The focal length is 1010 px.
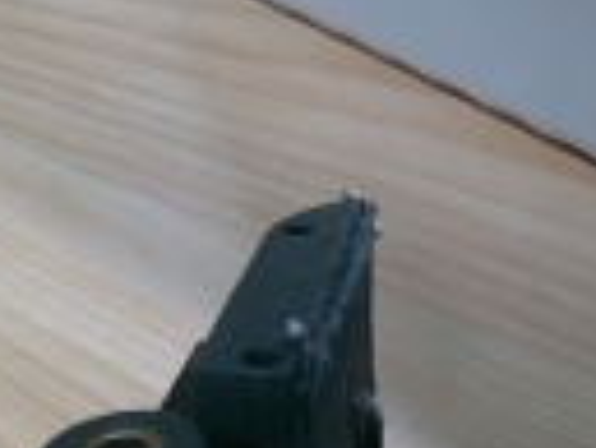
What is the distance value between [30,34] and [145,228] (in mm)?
52

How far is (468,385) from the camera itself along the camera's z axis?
0.140m

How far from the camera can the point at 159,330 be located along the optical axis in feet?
0.506

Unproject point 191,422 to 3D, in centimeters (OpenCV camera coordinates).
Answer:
(-0.8, 1.5, 7.7)

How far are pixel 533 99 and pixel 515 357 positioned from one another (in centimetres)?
4.1

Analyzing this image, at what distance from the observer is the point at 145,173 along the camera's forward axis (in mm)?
172

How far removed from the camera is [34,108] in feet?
0.603

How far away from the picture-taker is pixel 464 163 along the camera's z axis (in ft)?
0.531

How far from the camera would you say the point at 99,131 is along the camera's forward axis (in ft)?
0.586

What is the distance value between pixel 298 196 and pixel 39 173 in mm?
44

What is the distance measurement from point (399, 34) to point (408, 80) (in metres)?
0.011

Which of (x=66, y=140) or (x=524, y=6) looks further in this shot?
(x=66, y=140)

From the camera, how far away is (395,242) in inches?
6.13

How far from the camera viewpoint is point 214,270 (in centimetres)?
15.8

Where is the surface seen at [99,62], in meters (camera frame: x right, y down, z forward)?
(-0.034, -0.029, 0.188)

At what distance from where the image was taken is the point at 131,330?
0.155 m

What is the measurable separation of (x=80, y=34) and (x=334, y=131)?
54mm

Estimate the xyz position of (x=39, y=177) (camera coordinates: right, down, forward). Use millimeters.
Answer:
(-41, -7, 175)

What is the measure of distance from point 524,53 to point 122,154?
0.069 metres
